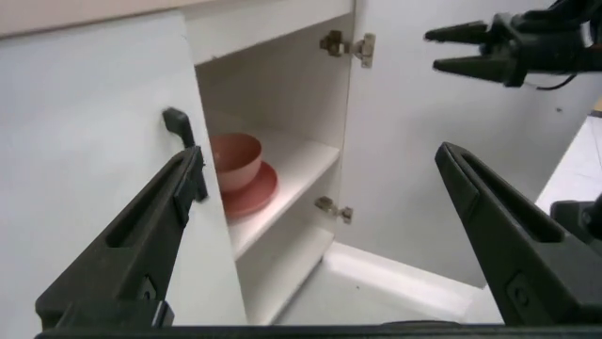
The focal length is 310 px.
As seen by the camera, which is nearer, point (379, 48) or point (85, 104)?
point (85, 104)

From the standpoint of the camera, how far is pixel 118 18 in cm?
19.0

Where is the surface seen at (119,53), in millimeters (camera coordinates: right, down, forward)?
(-118, -78, 197)

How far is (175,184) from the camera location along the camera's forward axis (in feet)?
0.337

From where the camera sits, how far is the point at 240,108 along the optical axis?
0.786 metres

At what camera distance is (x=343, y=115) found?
2.117ft

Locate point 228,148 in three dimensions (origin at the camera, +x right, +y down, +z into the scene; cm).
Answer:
(-14.3, -4.9, 59.3)

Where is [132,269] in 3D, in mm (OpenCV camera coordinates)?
(-41, 23, 73)

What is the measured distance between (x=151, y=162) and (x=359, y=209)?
0.592 meters

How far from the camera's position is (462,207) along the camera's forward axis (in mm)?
113

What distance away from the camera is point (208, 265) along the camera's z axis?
346mm

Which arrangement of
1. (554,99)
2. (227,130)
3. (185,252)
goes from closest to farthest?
(185,252) < (554,99) < (227,130)

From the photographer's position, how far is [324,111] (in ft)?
2.176

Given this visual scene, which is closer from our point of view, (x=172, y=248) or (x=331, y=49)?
(x=172, y=248)

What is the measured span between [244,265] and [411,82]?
0.554 metres

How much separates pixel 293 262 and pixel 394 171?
1.100ft

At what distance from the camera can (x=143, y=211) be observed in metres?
0.093

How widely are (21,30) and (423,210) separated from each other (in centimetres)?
70.5

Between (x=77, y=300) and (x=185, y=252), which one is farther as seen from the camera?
(x=185, y=252)

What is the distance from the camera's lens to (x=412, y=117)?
1.945 ft

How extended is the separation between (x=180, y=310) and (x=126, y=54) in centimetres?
26.0

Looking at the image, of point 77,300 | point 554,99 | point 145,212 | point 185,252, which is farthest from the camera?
point 554,99
